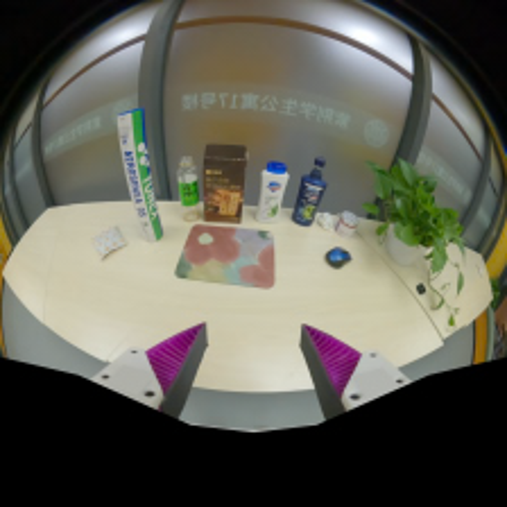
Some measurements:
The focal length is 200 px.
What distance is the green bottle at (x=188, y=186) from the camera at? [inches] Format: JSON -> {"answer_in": 20.7}
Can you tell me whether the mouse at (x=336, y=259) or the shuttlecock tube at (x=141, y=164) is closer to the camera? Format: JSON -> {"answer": "shuttlecock tube"}
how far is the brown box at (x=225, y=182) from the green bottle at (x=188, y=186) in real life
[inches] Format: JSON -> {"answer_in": 4.2}
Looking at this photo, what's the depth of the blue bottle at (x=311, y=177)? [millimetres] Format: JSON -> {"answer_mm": 546}
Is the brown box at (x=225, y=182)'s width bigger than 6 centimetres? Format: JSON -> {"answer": true}
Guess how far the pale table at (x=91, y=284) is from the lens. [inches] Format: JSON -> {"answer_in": 16.2}
